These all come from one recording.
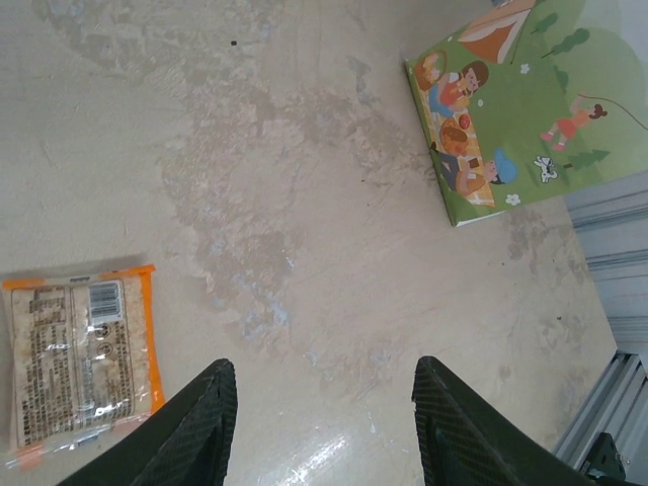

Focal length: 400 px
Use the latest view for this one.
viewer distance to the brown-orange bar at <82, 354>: 220 mm
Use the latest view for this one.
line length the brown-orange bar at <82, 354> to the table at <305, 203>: 201 mm
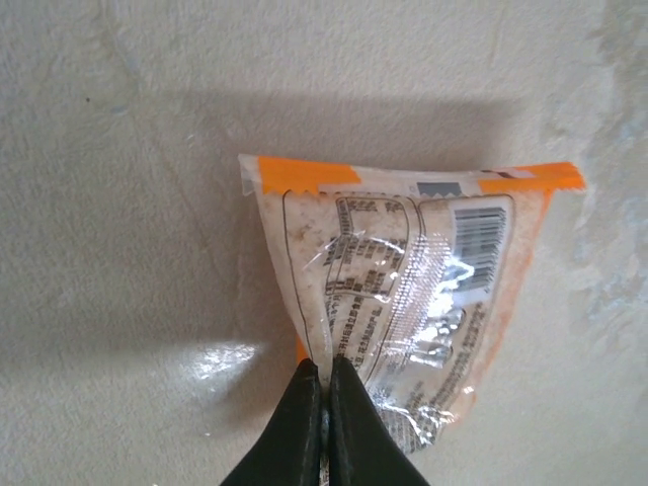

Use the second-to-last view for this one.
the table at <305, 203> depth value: 348 mm
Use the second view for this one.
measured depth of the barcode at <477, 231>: 84 mm
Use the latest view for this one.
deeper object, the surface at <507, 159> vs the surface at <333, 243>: the surface at <507, 159>
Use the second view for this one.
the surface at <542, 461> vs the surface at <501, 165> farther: the surface at <542, 461>
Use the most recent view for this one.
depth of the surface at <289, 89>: 83 mm
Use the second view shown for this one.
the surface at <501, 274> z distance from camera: 92 mm
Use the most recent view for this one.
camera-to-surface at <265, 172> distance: 77 mm
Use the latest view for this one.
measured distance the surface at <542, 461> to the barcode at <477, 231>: 151 mm
